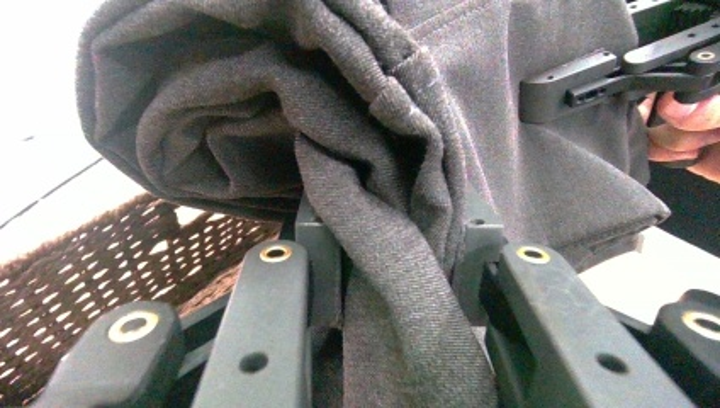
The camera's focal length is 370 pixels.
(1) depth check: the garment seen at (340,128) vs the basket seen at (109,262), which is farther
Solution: basket
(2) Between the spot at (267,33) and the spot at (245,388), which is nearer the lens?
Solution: spot at (245,388)
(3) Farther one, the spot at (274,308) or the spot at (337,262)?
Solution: spot at (337,262)
